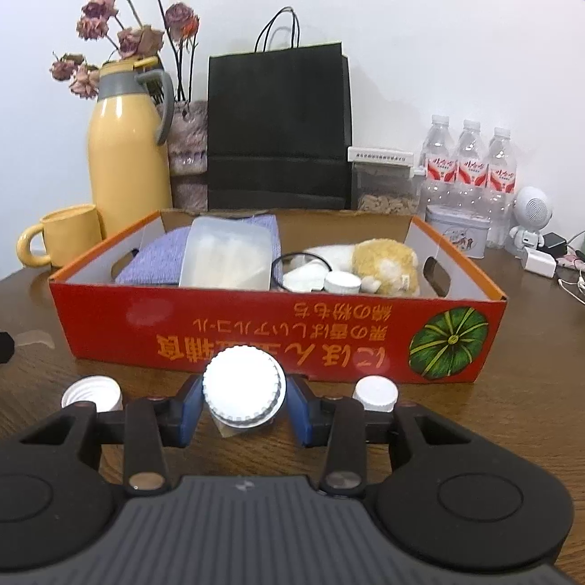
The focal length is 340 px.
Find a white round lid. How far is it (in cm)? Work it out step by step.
Position in the image: (243, 380)
Edge pixels: (244, 345), (244, 427)
Size in pixels = 427 − 345 = 82 px
Actual size ≈ 3.6 cm
Distance from the camera = focal length × actual size / size in pixels = 340 × 3.6 / 82 = 14.9 cm
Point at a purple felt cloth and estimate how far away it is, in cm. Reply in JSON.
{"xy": [158, 263], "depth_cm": 27.7}
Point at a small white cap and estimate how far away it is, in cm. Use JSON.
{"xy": [376, 393], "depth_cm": 19.7}
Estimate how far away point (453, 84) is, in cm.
42.8
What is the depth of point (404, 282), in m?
0.245
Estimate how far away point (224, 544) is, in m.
0.040
